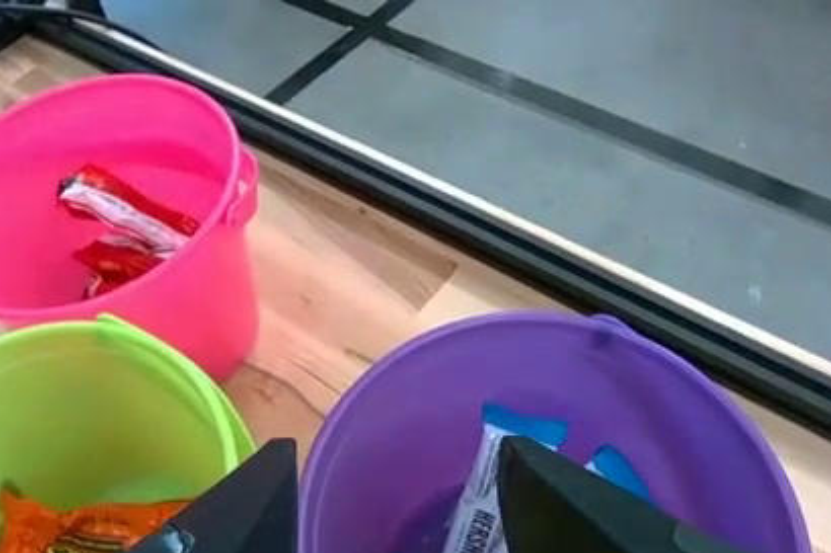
**Question:** Of the two ends of the x-interval covering the orange candy near (57,545) and the purple cup near (570,367), which, right or left, is set by the purple cup near (570,367)?
**Answer:** right

**Question:** To bring the purple cup near (570,367) to the middle of the view, should the image content be dragged right or left?
**Answer:** left

**Question:** Splitting the photo down the middle, which half would be wrong to throw away if the orange candy near (57,545) is needed, left or right?
**Answer:** left

